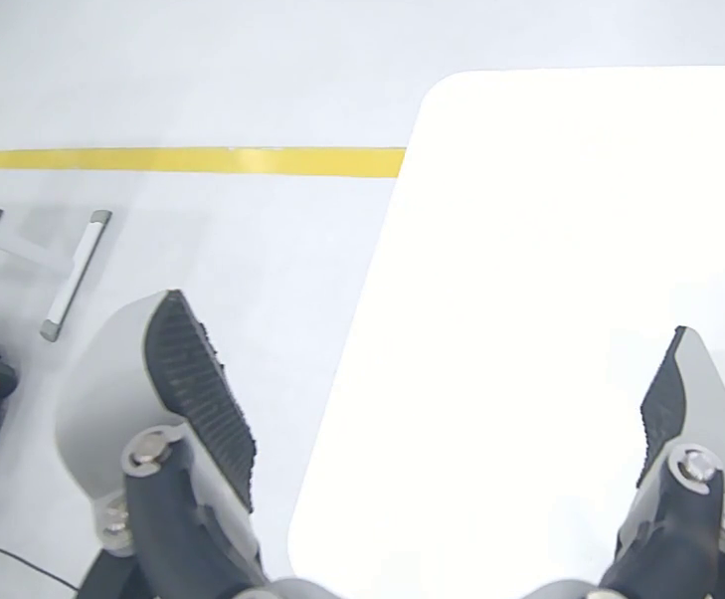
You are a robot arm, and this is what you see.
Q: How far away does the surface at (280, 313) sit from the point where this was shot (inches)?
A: 53.4 inches
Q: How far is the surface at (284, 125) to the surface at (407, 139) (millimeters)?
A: 461 millimeters
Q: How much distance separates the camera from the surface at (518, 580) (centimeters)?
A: 36.2 centimeters
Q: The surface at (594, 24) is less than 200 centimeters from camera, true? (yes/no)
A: Yes
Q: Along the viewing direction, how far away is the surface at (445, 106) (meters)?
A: 0.571 meters
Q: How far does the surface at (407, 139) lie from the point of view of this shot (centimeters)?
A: 139.2 centimeters
